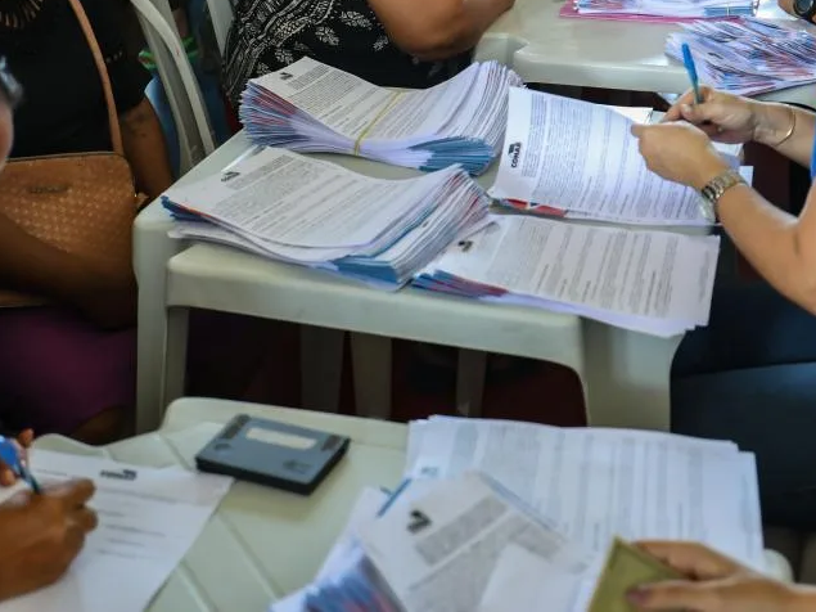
Question: How far is the pile of documents located at column 607, row 482 from me, looking through this camera? Use feet. A rough figure will do.
Answer: 8

Question: please estimate depth for the point at column 558, row 57
Use feet. A rough figure will do.
Answer: 11

Question: What distance is the point at column 34, row 136 from the camera at? Use feet. A rough figure will do.
Answer: 11

Question: Q: distance between the pile of documents located at column 607, row 482 and the purse located at column 71, row 194? Use feet. A rough figure will do.
Answer: 3

Question: the camera and the purse located at column 71, row 194 more than 4.4 feet apart? Write 1 for yes and 0 for no.
Answer: 1

Question: Estimate depth: the point at column 806, row 439. Use feet. A rough figure will do.
Answer: 9

Question: If I'm looking through this camera, how far away is the point at column 434, row 269? Use feet. A rough figure will do.
Answer: 9

